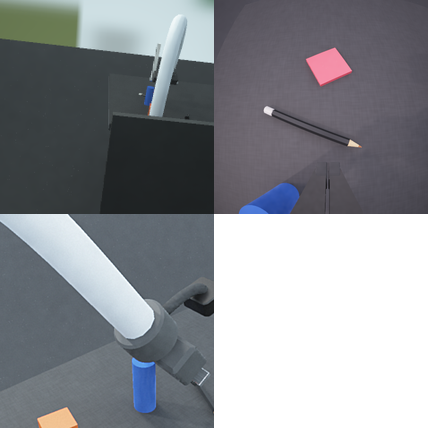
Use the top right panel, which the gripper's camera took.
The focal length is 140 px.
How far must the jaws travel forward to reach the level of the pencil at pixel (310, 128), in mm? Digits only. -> 66
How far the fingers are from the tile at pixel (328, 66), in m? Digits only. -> 0.14
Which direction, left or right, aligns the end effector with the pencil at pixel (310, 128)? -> left
